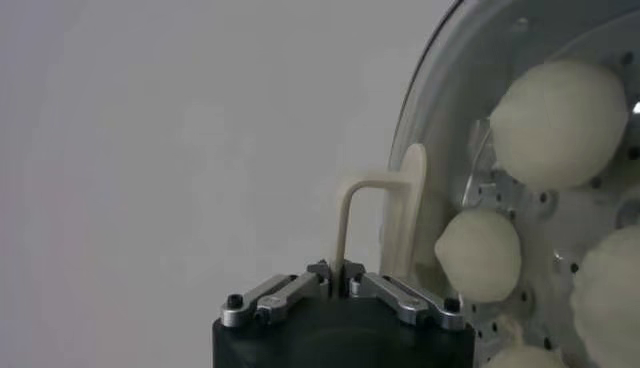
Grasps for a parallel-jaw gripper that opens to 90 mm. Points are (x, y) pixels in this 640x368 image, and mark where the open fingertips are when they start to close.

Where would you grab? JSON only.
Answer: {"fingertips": [[474, 201], [505, 313]]}

